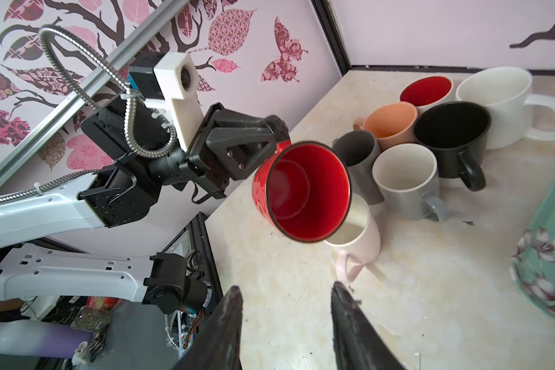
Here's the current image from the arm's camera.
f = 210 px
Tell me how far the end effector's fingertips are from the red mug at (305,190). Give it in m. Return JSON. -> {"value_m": 0.180}
